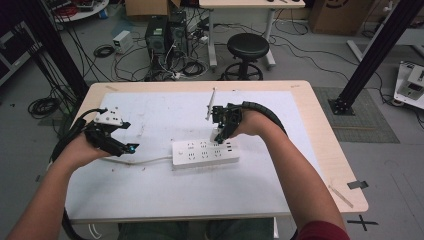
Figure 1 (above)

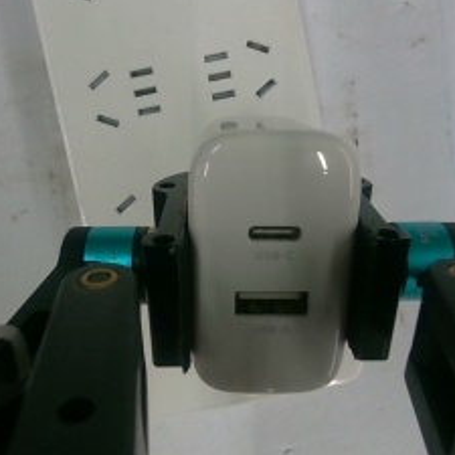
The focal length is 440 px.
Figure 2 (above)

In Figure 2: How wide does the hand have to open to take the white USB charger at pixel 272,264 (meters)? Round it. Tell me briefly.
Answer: Best guess: 0.03 m.
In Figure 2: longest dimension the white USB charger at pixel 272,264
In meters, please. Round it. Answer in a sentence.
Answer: It's about 0.06 m long.
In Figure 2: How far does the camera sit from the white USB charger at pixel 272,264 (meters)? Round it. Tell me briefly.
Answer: 0.09 m from the camera.
